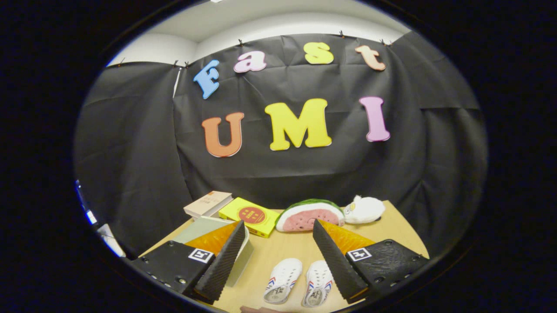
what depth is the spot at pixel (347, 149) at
About 0.672m.
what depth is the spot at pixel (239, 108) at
About 0.768m.
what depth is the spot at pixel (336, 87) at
About 0.628m.
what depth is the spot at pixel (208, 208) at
About 0.551m.
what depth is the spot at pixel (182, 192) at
About 0.848m.
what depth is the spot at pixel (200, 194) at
About 0.907m.
